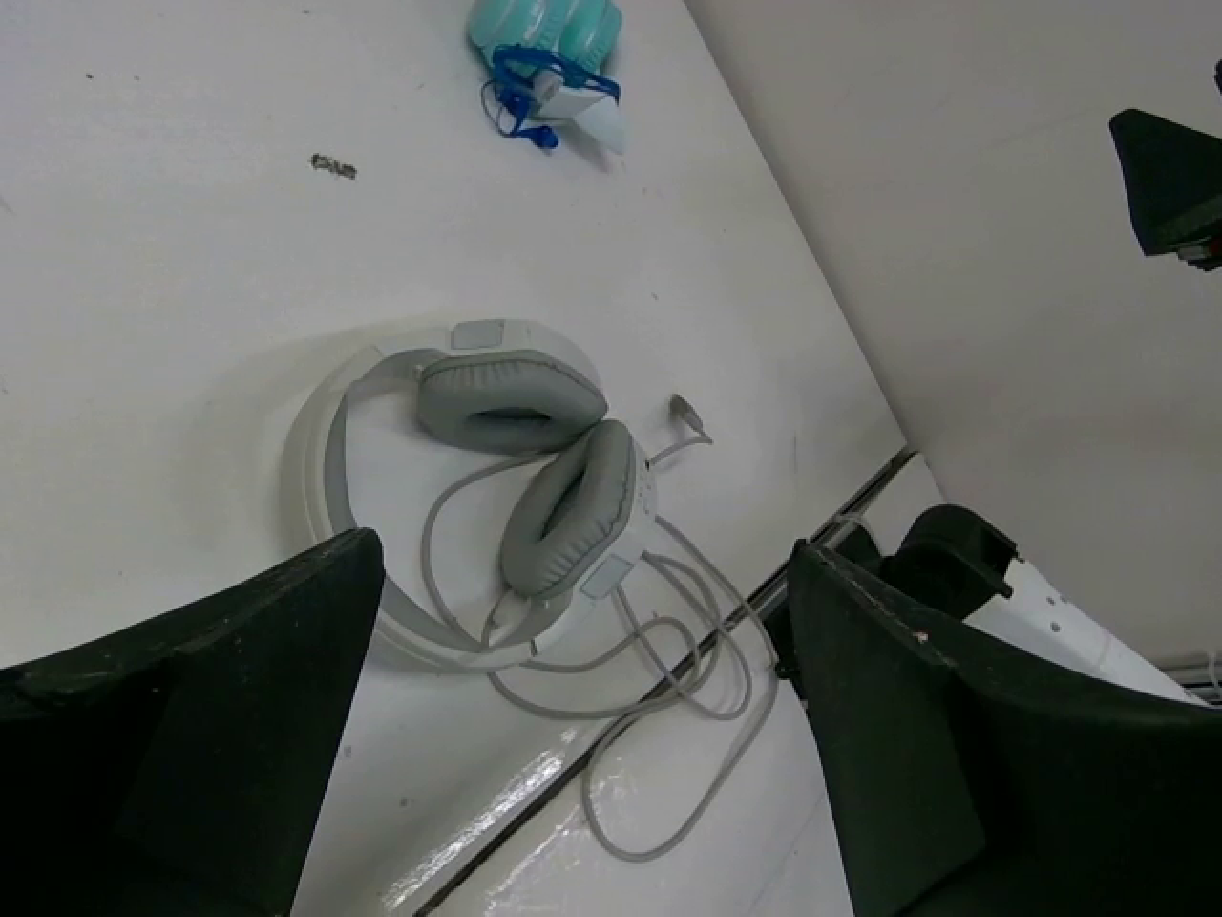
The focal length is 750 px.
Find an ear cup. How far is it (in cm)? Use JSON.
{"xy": [566, 545], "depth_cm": 38.4}
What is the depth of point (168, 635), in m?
0.09
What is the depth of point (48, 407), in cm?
31.7
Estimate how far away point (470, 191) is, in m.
0.53
